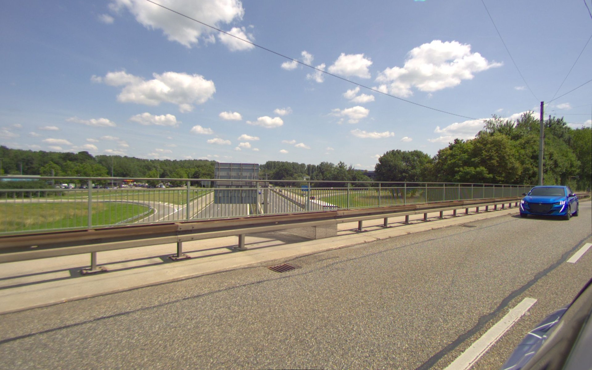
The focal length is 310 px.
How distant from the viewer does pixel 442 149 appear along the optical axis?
152ft

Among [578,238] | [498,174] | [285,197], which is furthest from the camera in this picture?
[498,174]

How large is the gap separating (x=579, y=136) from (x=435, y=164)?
170ft

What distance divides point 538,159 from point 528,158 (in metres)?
3.30

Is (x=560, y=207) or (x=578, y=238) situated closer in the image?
(x=578, y=238)

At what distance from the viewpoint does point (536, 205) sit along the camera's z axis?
43.3 feet

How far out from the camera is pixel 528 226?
417 inches

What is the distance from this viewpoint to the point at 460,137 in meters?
48.7

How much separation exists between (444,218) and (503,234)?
305 centimetres

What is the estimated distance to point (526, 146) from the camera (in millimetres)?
47182

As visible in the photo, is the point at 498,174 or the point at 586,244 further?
the point at 498,174

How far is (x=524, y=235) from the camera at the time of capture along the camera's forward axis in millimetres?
8778

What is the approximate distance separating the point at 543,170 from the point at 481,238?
43006mm

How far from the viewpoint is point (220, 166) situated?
33122 mm

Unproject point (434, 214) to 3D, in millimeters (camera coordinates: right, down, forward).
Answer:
(6157, 1366, 13238)

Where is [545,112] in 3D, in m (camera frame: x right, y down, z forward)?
(33.54, -8.76, 40.45)

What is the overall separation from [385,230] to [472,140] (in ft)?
150

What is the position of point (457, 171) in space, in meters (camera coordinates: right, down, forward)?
(23.05, -1.35, 42.67)

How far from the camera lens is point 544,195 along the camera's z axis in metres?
13.7

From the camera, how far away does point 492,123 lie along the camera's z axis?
252ft

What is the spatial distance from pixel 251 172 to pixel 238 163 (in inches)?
73.4

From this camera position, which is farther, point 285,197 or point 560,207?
point 560,207

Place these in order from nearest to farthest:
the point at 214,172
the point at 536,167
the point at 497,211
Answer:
the point at 497,211, the point at 214,172, the point at 536,167
